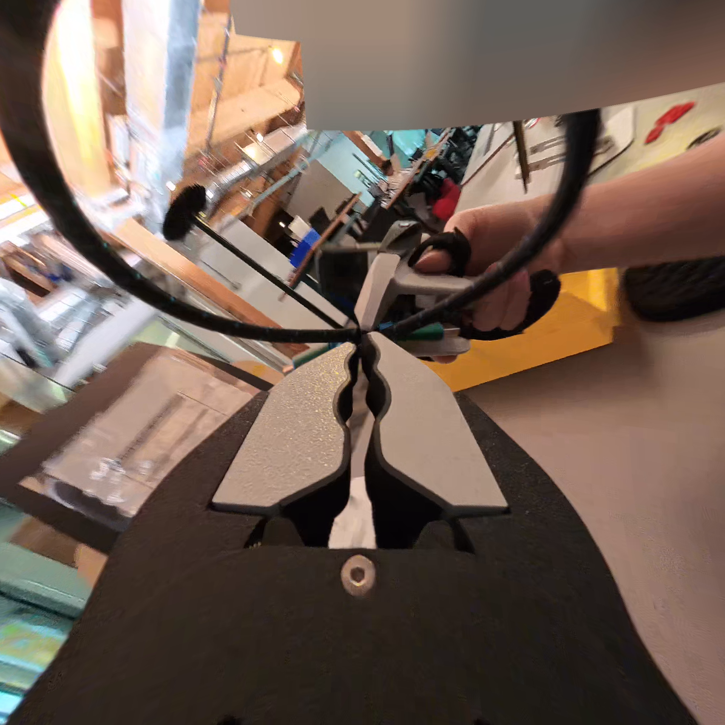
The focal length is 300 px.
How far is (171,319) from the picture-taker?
394.9 cm

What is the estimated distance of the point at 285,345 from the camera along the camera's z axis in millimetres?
3214

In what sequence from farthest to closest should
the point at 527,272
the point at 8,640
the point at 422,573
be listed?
the point at 8,640, the point at 527,272, the point at 422,573

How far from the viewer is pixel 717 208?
0.652ft

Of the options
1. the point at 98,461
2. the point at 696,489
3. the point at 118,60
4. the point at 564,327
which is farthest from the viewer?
the point at 118,60

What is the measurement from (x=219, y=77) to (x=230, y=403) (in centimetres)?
391.0

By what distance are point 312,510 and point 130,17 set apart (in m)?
3.139

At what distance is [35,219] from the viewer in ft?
7.175

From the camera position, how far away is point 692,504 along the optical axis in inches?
8.62

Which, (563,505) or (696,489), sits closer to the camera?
(563,505)

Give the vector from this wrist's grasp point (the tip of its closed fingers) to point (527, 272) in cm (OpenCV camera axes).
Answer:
(10.8, -4.9, 5.2)

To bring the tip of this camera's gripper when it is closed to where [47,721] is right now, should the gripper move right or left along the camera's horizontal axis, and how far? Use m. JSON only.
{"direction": "left", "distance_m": 0.038}

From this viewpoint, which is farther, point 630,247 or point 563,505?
point 630,247

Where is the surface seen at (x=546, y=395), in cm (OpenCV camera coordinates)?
(23.0, 4.2, 38.1)

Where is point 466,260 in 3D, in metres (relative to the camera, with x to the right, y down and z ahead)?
(0.063, -0.062, 0.184)

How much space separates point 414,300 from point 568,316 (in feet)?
0.728

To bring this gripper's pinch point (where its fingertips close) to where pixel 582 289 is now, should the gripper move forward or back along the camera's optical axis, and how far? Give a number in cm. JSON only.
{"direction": "forward", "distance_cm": 28.3}

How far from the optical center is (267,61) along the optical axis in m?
4.466

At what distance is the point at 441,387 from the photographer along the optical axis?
98 millimetres

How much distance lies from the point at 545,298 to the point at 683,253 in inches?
4.76

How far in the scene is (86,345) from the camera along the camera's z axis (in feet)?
10.937

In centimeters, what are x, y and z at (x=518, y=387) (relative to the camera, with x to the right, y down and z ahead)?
(21.8, 3.6, 42.6)

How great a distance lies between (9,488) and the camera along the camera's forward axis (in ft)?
1.239

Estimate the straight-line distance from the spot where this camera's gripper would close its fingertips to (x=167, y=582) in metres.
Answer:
0.108

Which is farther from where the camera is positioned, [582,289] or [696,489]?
[582,289]

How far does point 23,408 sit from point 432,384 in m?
5.409

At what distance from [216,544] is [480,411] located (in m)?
0.072
